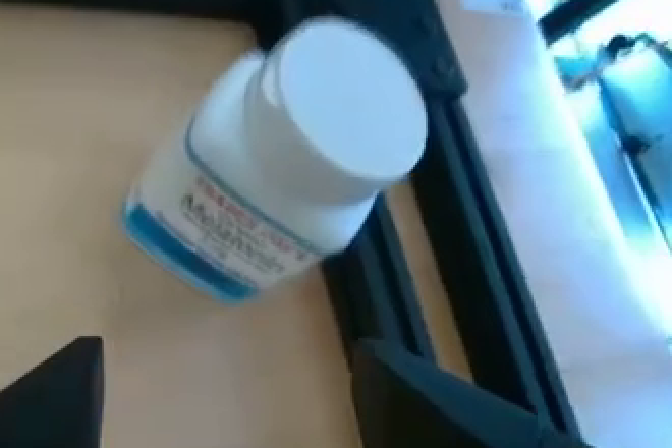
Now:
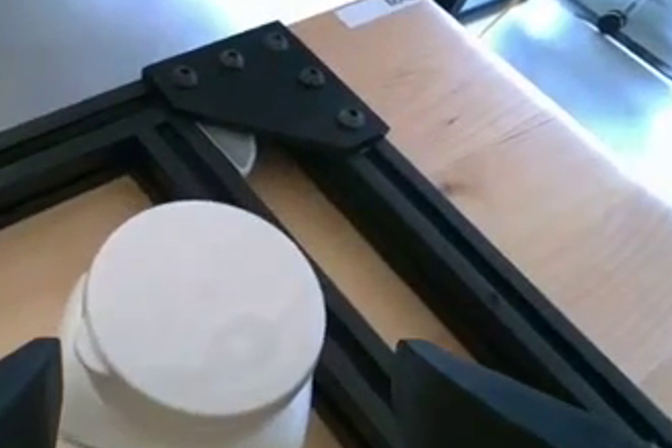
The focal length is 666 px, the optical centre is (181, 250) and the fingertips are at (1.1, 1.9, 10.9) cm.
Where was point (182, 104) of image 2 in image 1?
out of view
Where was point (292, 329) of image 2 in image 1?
[401, 149]
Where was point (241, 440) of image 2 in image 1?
[328, 207]
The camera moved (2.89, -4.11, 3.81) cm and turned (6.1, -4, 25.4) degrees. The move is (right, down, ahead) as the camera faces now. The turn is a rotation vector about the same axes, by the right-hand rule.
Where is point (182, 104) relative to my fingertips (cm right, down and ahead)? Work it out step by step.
Same point in image 1: out of view, so can't triangulate
Depth by eye ≈ 21.2 cm
Right of the camera = (x − centre x) × depth / focal length = (182 − 181) × 21.2 / 666 = 0.0 cm
Down from the camera = (y − centre y) × depth / focal length = (104 − 250) × 21.2 / 666 = -4.6 cm
Offset = (right, down, depth) − fingertips = (0.0, -4.6, 21.2) − (1.1, 1.9, 10.9) = (-1.1, -6.5, 10.3) cm
Between the fingers? no
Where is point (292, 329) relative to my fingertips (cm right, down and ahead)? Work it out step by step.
Same point in image 1: (401, 149)
Lens distortion: small
Without the rotation = (401, 149) rotated by (-6.1, 4, -25.4) degrees = (398, 122)
Disparity in y = 122 − 329 = -207 px
Pixels from centre = 122 − 250 = -128 px
Depth = (focal length × move down − pixels from centre × move ahead) / disparity = (666 × (-4.11) − (-128) × 3.81) / (-207) = (-2737.26 − (-487.68)) / (-207) = -2249.58 / (-207) = 10.9 cm
Right of the camera = (x − centre x) × depth / focal length = (292 − 181) × 10.9 / 666 = 1.8 cm
Down from the camera = (y − centre y) × depth / focal length = (329 − 250) × 10.9 / 666 = 1.3 cm
Offset = (right, down, depth) − fingertips = (1.8, 1.3, 10.9) − (1.1, 1.9, 10.9) = (0.7, -0.6, 0.0) cm
Between the fingers? yes
